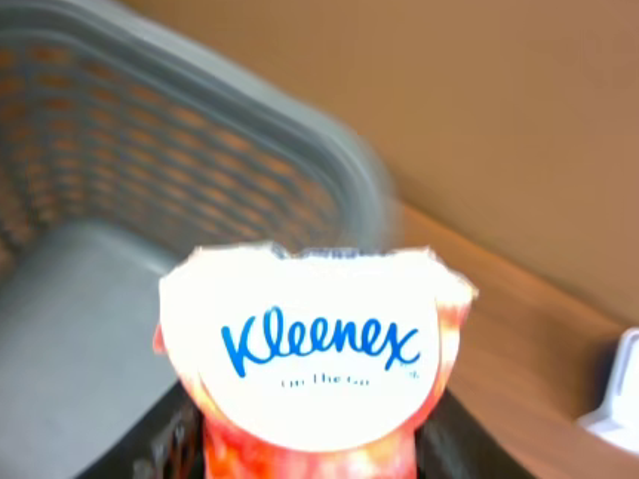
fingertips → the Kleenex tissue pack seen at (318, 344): 34 millimeters
